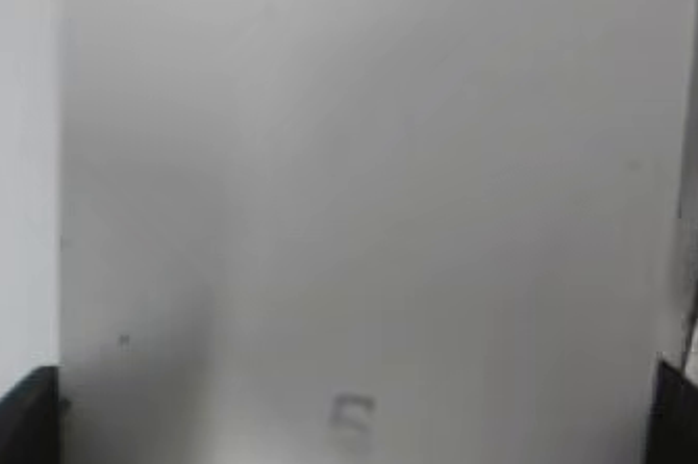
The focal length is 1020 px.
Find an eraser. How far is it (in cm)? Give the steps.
Position in the image: (359, 294)
Edge pixels: (63, 281), (665, 289)
Size in pixels = sqrt((665 - 63)^2 + (289 - 281)^2) = 602 px
Physical size ≈ 5.9 cm
Depth = focal length * physical size / size in pixels = 1020 * 5.9 / 602 = 10.0 cm
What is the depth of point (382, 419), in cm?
10.0
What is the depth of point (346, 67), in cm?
9.5
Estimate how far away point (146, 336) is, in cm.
10.1
